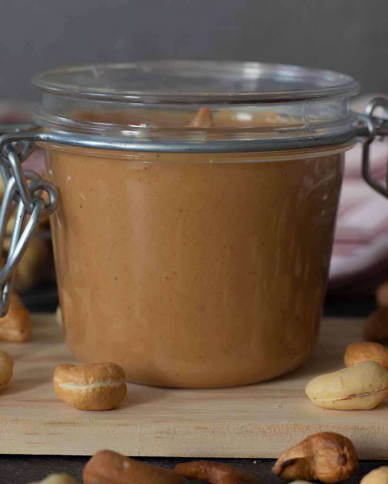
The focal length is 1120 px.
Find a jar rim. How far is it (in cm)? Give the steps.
Location: (196, 82)
Opposite edges: (31, 82), (358, 84)
Size in pixels = sqrt((358 - 31)^2 + (84 - 82)^2) = 327 px
Physical size: about 10.5 cm
Depth = focal length * physical size / size in pixels = 1120 * 10.5 / 327 = 36.0 cm
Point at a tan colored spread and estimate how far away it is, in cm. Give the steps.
Location: (194, 262)
Opposite edges: (56, 252), (327, 269)
Size in pixels = sqrt((327 - 56)^2 + (269 - 252)^2) = 272 px
Physical size: about 7.3 cm
Depth = focal length * physical size / size in pixels = 1120 * 7.3 / 272 = 30.1 cm
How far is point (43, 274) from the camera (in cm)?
39.3
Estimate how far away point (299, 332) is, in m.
0.317
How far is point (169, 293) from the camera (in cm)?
29.7
